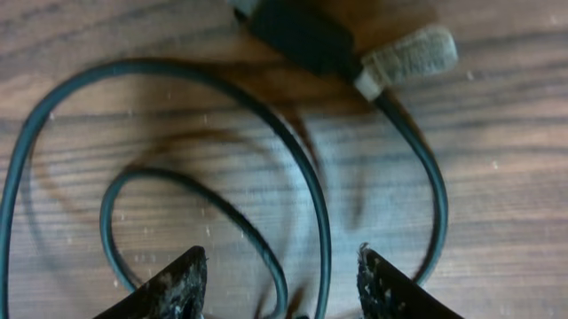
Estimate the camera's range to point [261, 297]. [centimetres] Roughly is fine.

13

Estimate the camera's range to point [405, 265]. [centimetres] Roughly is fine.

11

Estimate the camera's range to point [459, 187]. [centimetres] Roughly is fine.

9

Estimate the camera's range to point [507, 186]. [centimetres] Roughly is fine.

9

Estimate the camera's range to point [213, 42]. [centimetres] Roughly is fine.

7

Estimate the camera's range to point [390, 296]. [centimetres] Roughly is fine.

7

